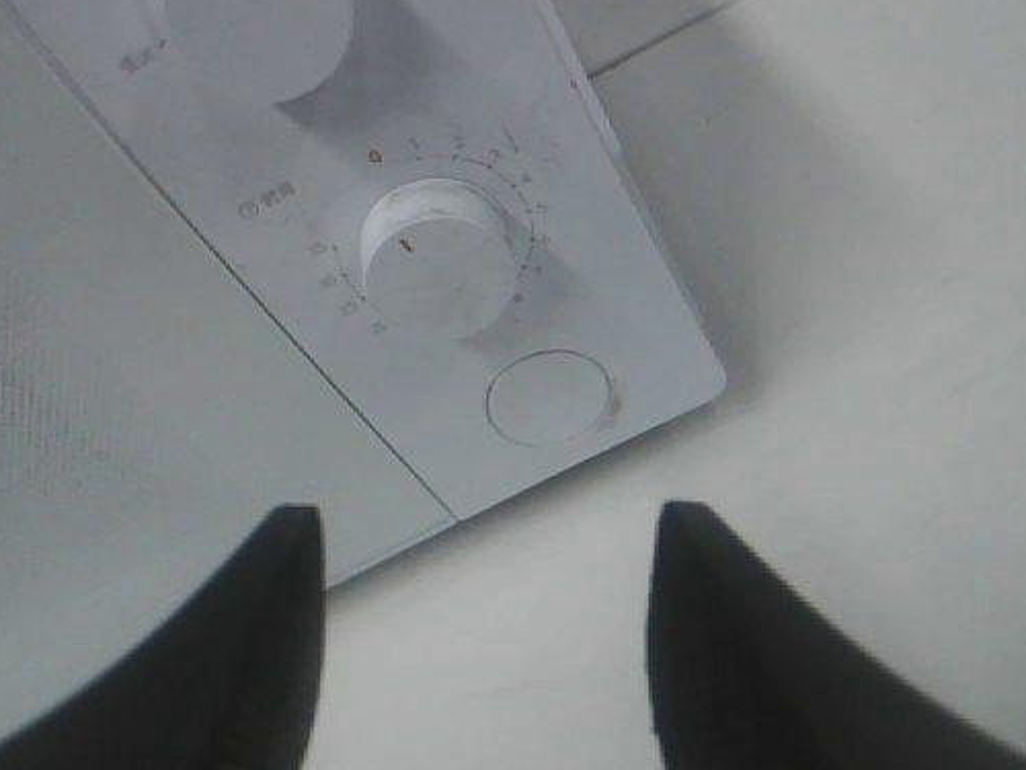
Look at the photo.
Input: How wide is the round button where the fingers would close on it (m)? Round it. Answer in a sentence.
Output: It's about 0.04 m across.
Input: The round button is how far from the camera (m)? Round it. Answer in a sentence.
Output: The round button sits about 0.29 m away.
